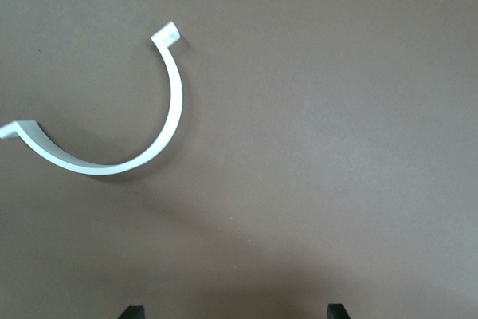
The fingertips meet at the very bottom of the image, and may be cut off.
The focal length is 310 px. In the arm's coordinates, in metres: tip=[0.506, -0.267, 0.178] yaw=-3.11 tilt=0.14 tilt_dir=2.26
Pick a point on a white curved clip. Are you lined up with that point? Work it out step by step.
White curved clip: at (27, 131)
Where the gripper would land: (233, 218)
Offset right in the picture ≈ -0.192 m
Offset up in the picture ≈ 0.099 m
Picture right, in the arm's axes = (cos(yaw), sin(yaw)) = (cos(-3.11), sin(-3.11)) = (-1.000, -0.032)
Picture up, in the arm's axes = (-sin(yaw), cos(yaw)) = (0.032, -1.000)
Move = offset right × picture right + offset up × picture up = -0.192 × (-1.000, -0.032) + 0.099 × (0.032, -1.000) = (0.195, -0.093) m
New position = tip + move = (0.506, -0.267) + (0.195, -0.093) = (0.701, -0.360) m
Length of the move = √(0.195² + (-0.093)²) = 0.216 m
Lined up (within 0.02 m)? 0.216 ≥ 0.02, so no
